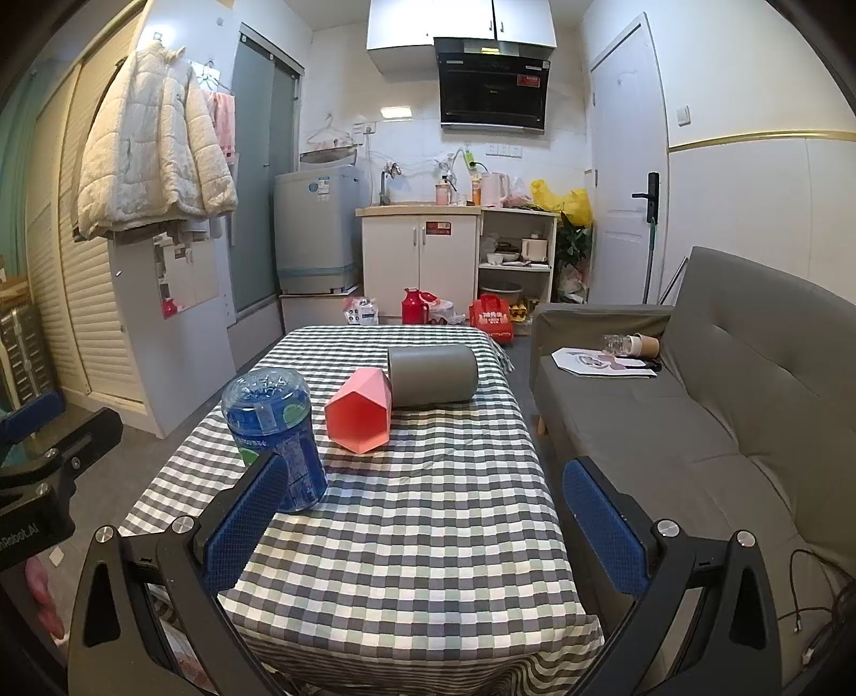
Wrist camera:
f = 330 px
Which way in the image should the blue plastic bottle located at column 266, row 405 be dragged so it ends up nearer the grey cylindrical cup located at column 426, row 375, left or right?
right
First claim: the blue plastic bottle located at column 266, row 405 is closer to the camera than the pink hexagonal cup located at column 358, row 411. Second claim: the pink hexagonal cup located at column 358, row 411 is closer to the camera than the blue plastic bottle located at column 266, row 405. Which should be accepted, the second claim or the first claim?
the first claim
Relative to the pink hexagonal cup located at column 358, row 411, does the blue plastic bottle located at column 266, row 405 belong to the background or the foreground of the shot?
the foreground
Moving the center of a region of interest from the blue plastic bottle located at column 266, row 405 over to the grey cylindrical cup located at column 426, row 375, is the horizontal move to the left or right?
right
